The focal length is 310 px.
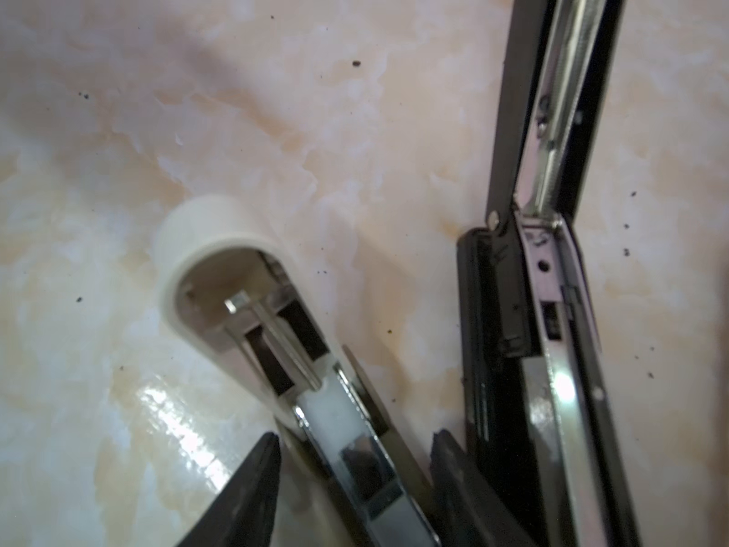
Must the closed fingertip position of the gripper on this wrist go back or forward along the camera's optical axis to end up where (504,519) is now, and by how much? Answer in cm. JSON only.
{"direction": "back", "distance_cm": 3.2}

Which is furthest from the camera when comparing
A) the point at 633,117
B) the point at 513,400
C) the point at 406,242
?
the point at 633,117

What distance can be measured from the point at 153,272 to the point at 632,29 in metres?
0.26

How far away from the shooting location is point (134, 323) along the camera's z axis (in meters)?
0.11

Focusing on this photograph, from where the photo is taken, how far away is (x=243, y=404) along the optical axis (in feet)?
0.34

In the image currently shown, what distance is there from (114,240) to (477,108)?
16.7 cm

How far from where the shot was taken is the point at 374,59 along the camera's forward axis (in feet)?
0.50

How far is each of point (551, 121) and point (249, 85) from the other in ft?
0.42

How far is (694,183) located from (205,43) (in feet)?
0.77

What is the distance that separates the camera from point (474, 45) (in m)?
0.16

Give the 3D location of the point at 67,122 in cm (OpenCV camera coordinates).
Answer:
(-13.5, -6.4, 13.4)

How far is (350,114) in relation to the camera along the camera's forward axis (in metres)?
0.14

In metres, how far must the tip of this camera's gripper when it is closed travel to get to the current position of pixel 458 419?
0.04

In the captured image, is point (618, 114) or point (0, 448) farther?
point (618, 114)

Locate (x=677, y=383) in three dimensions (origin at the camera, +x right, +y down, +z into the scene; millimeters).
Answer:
(112, 37, 113)

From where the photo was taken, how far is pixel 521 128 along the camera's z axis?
0.308ft

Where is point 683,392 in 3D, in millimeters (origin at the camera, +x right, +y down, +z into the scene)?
(114, 40, 113)

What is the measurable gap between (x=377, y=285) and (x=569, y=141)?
7.4cm

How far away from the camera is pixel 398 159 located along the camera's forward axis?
0.14 meters

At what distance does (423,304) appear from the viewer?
0.385ft

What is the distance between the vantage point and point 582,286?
91 millimetres

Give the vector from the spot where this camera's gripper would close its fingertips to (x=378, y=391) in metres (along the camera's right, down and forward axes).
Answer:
(0.009, -0.012, 0.013)

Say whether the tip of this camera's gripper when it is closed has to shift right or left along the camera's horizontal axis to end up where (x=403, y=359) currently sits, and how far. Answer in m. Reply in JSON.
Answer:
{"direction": "right", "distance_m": 0.018}

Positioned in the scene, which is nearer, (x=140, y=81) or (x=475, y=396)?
(x=475, y=396)

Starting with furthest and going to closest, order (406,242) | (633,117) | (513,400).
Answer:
1. (633,117)
2. (406,242)
3. (513,400)

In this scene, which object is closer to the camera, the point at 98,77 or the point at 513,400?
the point at 513,400

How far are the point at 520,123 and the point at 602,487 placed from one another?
9.2cm
